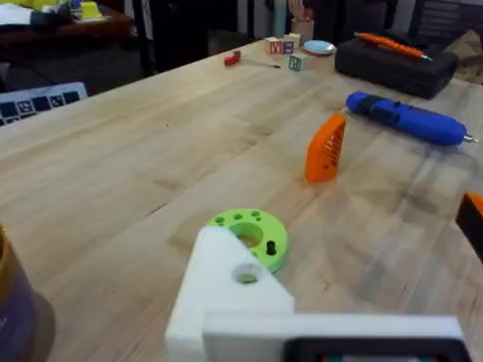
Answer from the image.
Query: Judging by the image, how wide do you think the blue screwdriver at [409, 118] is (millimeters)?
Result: About 46 mm, judging by the image.
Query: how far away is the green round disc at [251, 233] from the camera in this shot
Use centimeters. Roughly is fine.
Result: It's roughly 39 cm from the lens.
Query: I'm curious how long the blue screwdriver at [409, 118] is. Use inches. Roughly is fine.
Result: I'd say 9 in.
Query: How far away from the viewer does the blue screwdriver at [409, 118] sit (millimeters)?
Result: Its depth is about 601 mm.
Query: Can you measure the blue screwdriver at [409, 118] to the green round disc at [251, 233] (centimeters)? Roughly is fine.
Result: It's about 35 cm.
